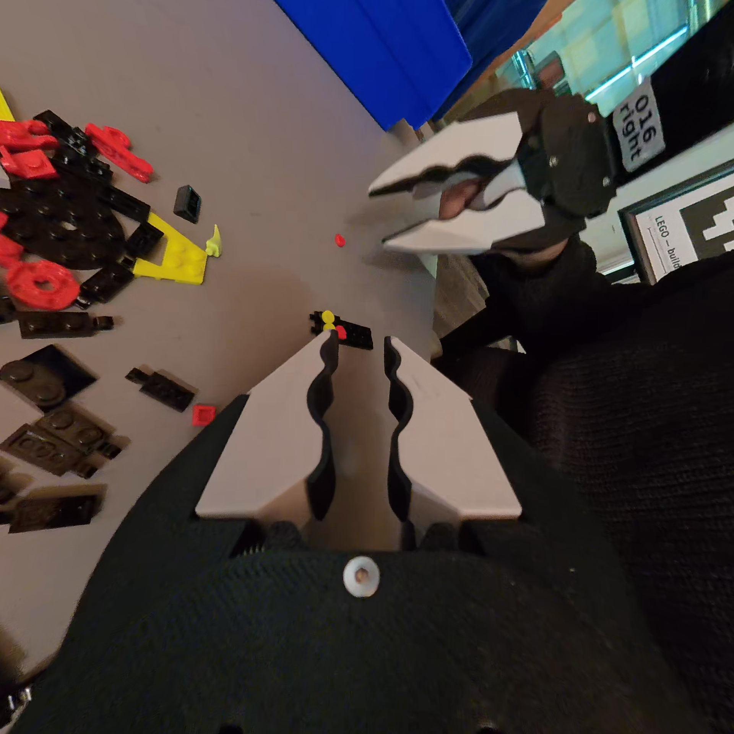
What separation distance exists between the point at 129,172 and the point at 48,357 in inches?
3.39

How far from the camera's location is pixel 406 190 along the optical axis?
18.4 cm

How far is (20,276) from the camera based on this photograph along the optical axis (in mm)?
95

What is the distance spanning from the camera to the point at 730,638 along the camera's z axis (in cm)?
12.7

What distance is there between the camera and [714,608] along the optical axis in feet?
0.45

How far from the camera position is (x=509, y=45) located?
1.56m

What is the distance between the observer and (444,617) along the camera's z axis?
0.150 ft

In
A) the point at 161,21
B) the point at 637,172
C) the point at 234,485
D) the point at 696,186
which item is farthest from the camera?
the point at 696,186

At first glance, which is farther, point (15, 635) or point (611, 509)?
point (611, 509)

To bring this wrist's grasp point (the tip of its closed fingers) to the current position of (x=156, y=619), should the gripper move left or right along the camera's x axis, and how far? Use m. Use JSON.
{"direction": "left", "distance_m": 0.031}

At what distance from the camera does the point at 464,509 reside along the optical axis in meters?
0.06

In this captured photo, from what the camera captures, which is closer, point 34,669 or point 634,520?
point 34,669

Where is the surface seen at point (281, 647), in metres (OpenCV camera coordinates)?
(-0.012, 0.039, 0.043)

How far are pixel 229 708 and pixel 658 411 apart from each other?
10.54 inches

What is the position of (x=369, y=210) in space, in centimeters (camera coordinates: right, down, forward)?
(0.2, -13.9, 27.3)

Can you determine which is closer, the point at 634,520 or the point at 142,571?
the point at 142,571

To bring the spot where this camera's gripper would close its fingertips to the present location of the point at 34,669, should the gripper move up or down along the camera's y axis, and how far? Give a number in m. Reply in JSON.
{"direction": "down", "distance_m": 0.092}

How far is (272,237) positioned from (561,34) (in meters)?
6.11

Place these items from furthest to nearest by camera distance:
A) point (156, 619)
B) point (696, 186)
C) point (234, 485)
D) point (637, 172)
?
point (696, 186)
point (637, 172)
point (234, 485)
point (156, 619)

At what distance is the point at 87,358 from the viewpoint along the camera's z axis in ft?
0.34

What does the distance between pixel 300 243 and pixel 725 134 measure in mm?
3234

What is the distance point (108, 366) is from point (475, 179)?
24.7cm

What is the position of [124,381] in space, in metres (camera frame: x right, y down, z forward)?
(-0.086, 0.005, 0.109)

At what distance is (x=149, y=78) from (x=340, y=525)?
241 millimetres

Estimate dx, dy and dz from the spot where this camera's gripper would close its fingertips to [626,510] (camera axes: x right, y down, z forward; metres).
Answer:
(0.150, 0.098, 0.026)

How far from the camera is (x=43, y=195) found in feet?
0.34

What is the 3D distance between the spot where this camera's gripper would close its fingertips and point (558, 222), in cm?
15.0
